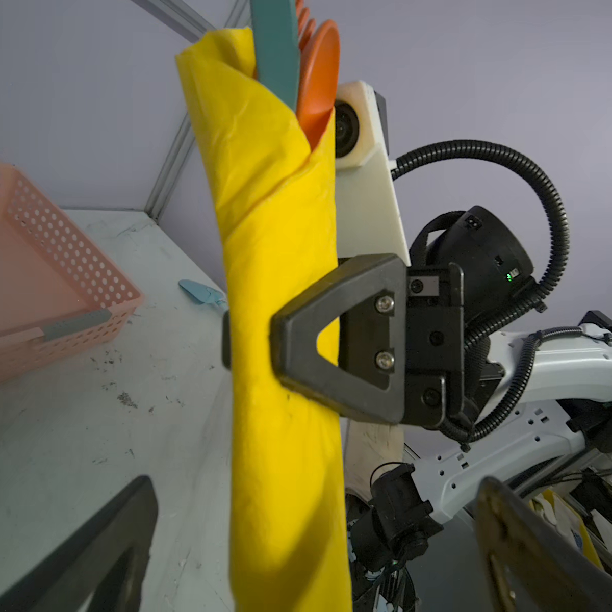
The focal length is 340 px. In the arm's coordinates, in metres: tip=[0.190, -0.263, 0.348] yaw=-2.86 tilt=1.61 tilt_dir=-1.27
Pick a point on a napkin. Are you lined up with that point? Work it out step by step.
Napkin: at (279, 212)
Going straight down, the gripper lands at: (317, 500)
Error right in the picture ~ -0.046 m
Error up in the picture ~ 0.031 m
Picture right, in the arm's axes = (cos(yaw), sin(yaw)) = (cos(-2.86), sin(-2.86)) = (-0.961, -0.278)
Picture up, in the arm's axes = (-sin(yaw), cos(yaw)) = (0.278, -0.961)
Move = error right * picture right + error up * picture up = -0.046 * (-0.961, -0.278) + 0.031 * (0.278, -0.961) = (0.053, -0.017) m
Target = tip + move = (0.190, -0.263) + (0.053, -0.017) = (0.243, -0.280) m
Distance to move = sqrt(0.053**2 + (-0.017)**2) = 0.056 m
Lined up (within 0.02 m)? 0.056 >= 0.02, so no
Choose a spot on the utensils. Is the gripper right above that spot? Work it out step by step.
Utensils: at (319, 74)
Going straight down, the gripper lands at: (317, 500)
Error right in the picture ~ -0.057 m
Error up in the picture ~ 0.063 m
Picture right, in the arm's axes = (cos(yaw), sin(yaw)) = (cos(-2.86), sin(-2.86)) = (-0.961, -0.278)
Picture up, in the arm's axes = (-sin(yaw), cos(yaw)) = (0.278, -0.961)
Move = error right * picture right + error up * picture up = -0.057 * (-0.961, -0.278) + 0.063 * (0.278, -0.961) = (0.072, -0.045) m
Target = tip + move = (0.190, -0.263) + (0.072, -0.045) = (0.262, -0.308) m
Distance to move = sqrt(0.072**2 + (-0.045)**2) = 0.085 m
Lined up (within 0.02 m)? 0.085 >= 0.02, so no
